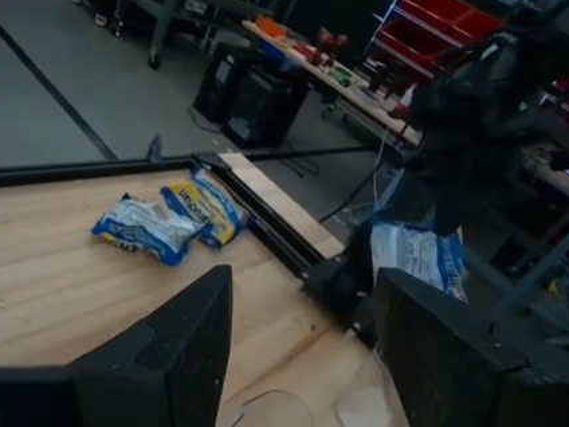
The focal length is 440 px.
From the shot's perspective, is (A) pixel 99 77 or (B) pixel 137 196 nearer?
(B) pixel 137 196

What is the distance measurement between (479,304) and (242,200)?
2598mm

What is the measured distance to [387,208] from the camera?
0.604 m

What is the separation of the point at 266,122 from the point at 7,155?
1808 mm

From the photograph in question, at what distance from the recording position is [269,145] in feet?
11.327

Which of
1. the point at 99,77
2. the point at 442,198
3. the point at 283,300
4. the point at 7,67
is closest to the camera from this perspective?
the point at 442,198

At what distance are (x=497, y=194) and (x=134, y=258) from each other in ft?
1.420

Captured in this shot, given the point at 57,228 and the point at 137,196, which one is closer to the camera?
the point at 57,228

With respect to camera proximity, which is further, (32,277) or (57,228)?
(57,228)

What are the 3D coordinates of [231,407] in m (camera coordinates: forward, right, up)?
(0.466, -0.058, -0.209)

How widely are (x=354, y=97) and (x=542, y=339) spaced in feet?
6.802

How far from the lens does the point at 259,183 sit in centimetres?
91.1

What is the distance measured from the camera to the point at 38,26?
10.301 ft

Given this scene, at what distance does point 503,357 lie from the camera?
0.207 ft

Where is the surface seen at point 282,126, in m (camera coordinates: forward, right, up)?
(3.429, -0.021, 0.684)

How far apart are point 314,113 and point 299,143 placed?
1.033m

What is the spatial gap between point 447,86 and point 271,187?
1.842 feet

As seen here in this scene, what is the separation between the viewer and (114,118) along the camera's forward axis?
8.558 ft

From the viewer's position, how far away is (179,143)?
109.09 inches

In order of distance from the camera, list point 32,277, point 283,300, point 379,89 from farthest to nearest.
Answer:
point 379,89
point 283,300
point 32,277

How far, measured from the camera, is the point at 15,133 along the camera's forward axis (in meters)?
2.035

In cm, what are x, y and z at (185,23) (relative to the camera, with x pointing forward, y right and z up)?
(385.6, -89.3, 171.2)

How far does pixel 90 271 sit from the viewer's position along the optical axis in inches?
20.24
